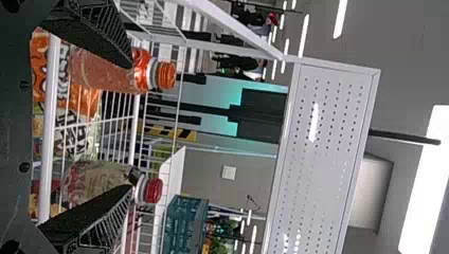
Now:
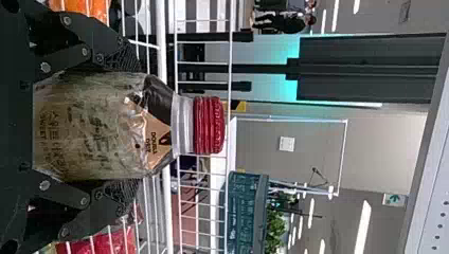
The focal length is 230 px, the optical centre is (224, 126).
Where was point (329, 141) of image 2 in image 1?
[264, 172]
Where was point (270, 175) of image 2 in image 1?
[210, 199]
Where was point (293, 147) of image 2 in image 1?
[234, 176]
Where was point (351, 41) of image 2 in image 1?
[278, 97]
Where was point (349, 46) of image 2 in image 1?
[277, 100]
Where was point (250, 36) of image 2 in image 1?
[203, 80]
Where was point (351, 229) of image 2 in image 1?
out of view
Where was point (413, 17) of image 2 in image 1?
hidden
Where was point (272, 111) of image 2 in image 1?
[217, 142]
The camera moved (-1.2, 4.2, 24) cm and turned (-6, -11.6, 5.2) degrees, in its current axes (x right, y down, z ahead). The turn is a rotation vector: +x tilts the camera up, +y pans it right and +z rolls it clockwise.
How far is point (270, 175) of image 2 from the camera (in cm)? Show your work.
In image 1: (210, 199)
Lens distortion: small
With the camera's turn undone = (210, 199) rotated by (6, 11.6, -5.2) degrees = (262, 173)
Shift in x = 262 − 270 = -8 px, too small to triangulate
Depth by eye ≈ 210.1 cm
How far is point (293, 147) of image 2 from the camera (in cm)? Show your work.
In image 1: (234, 176)
Lens distortion: small
With the camera's turn undone = (234, 176) rotated by (6, 11.6, -5.2) degrees = (285, 149)
Shift in x = 285 − 293 = -8 px, too small to triangulate
Depth by eye ≈ 198.8 cm
